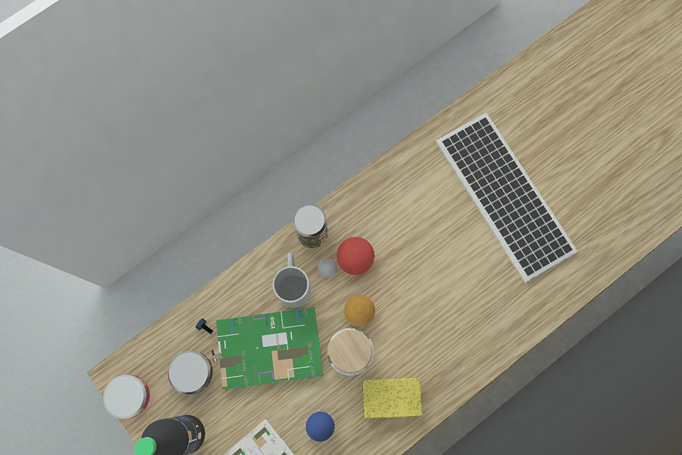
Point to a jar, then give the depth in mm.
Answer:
[350, 352], 1314 mm

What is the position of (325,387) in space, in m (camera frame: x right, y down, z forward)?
(-0.031, 0.323, 1.402)

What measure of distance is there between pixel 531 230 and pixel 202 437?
78.9 centimetres

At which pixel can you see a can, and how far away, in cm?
(190, 372), 137.4 cm

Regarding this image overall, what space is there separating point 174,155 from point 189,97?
0.23 metres

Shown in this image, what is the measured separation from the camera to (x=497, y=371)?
1.41 m

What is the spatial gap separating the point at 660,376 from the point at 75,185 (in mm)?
1229

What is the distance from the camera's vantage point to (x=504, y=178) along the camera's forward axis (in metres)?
1.48

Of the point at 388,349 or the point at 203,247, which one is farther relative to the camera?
the point at 203,247

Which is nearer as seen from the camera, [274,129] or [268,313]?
[268,313]

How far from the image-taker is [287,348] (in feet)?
4.58

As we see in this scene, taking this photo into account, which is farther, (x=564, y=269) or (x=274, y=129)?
(x=274, y=129)

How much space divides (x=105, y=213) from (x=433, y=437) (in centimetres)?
113.3

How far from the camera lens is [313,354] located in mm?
1394

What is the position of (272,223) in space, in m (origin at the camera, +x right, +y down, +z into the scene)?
(-0.218, -0.012, 2.201)

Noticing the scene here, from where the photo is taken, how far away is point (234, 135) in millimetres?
1829

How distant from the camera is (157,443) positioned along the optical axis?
43.95 inches

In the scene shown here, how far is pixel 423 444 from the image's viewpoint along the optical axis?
6.730 ft

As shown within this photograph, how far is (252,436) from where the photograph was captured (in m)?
1.37
